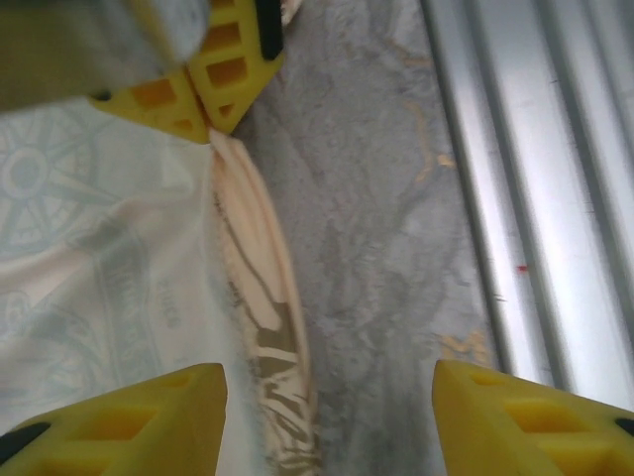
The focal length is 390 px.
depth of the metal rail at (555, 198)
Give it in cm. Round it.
Maybe 15 cm.
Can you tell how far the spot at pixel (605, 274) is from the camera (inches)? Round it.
Approximately 5 in.
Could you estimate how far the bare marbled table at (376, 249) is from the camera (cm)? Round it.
15 cm.
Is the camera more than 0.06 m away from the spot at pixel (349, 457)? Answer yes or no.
yes
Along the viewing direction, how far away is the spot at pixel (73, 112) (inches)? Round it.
Approximately 7 in.
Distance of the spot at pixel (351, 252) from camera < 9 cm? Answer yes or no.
no
